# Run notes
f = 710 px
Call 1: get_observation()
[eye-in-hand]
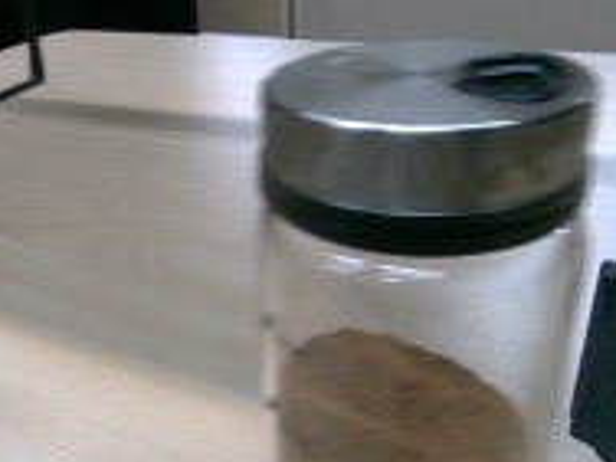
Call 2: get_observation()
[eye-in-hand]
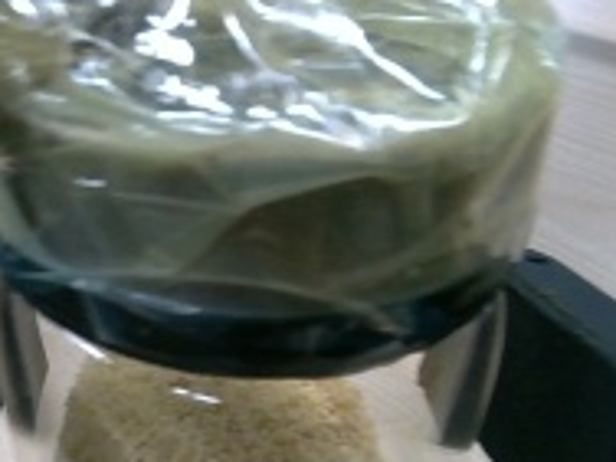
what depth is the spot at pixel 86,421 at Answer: Approx. 2.3 in.
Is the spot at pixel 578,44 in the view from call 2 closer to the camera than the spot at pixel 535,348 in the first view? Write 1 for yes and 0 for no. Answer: 0
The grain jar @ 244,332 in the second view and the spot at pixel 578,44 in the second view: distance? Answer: Approx. 14.8 in.
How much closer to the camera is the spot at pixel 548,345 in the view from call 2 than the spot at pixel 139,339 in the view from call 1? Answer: 6.3 in.
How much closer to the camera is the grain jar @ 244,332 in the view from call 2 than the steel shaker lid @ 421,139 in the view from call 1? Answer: 2.4 in.
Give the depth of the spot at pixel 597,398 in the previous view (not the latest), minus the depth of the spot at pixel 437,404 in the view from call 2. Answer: 1.0 in.
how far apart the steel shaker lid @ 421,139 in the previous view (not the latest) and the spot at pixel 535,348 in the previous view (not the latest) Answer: Approx. 1.8 in.
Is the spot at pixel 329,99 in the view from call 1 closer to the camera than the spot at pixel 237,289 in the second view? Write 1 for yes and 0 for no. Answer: 0
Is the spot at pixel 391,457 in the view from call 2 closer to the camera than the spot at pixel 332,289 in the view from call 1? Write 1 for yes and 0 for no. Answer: 1
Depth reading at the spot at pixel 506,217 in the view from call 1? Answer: Approx. 4.5 in.
